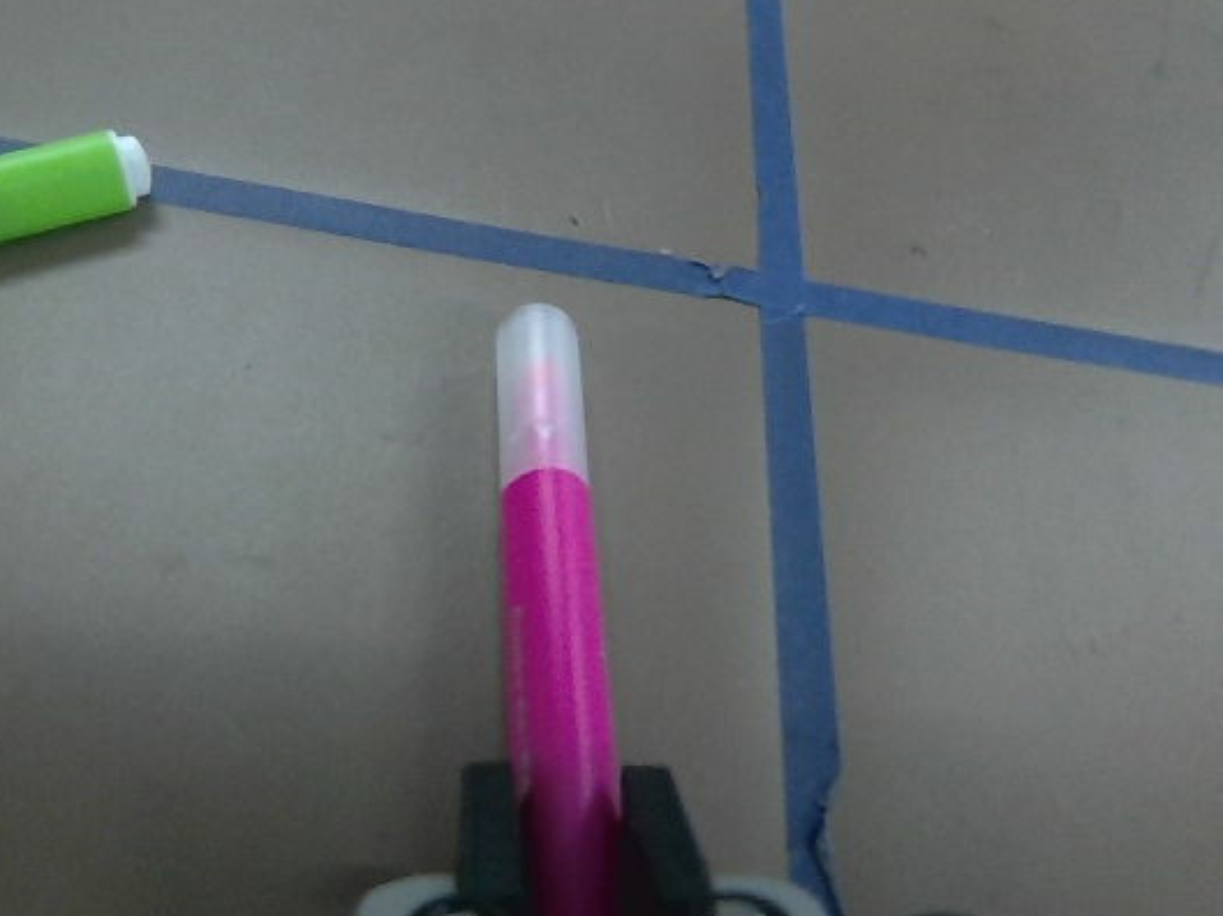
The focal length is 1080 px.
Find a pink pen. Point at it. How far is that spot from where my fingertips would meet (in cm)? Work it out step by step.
Where the fingertips would meet: pixel (566, 838), depth ≈ 16.0 cm
Pink pen: pixel (562, 750), depth ≈ 15.1 cm
Forward = object depth - fingertip depth = 15.1 - 16.0 = -0.9 cm
Right of the fingertips ≈ -0.1 cm
Down from the fingertips ≈ -1.6 cm
Straight-line distance = sqrt(forward^2 + right^2 + down^2) = sqrt((-0.9)^2 + (-0.1)^2 + (-1.6)^2) = 1.8 cm
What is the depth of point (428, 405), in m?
0.20
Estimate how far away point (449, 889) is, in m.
0.12
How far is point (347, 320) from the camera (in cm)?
21.3
